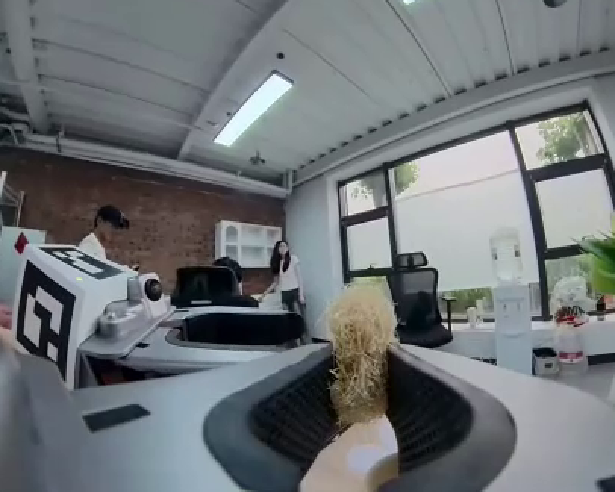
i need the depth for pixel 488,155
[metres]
1.94 metres.

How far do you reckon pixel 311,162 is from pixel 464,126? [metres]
It's about 2.35 metres.

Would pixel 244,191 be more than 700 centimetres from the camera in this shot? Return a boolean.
false

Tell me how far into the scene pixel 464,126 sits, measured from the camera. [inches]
Approximately 77 inches.

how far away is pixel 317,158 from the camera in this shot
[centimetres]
Roughly 347 centimetres.

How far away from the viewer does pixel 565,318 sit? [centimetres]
Approximately 113 centimetres.

